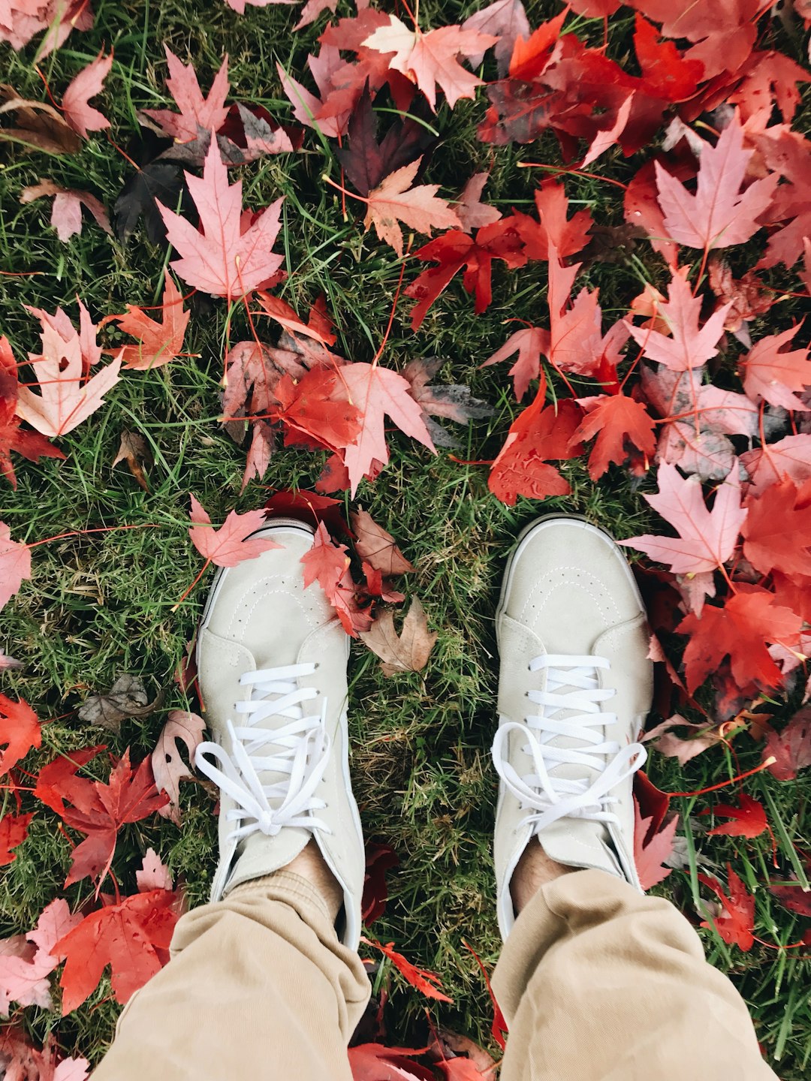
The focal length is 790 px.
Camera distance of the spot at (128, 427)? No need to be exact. 0.52 metres
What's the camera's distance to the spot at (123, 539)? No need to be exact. 0.54 metres
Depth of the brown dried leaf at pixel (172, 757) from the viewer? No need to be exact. 0.55 metres
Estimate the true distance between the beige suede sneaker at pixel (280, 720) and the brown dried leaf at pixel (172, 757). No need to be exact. 0.08 metres
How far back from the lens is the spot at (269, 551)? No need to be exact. 0.55 metres
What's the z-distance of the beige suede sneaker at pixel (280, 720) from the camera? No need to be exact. 0.56 metres
